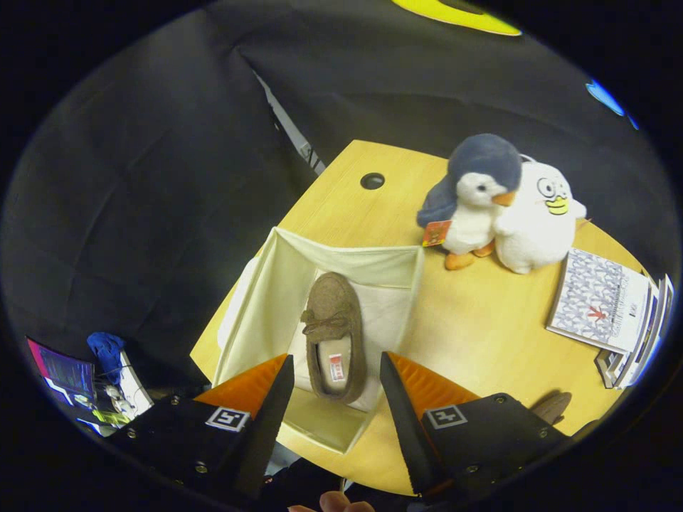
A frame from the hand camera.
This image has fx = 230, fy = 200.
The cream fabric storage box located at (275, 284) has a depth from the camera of 12.5 inches.
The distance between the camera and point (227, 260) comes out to 35.8 inches.
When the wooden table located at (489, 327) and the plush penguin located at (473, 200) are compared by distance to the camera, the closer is the plush penguin.
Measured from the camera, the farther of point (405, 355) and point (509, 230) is point (405, 355).
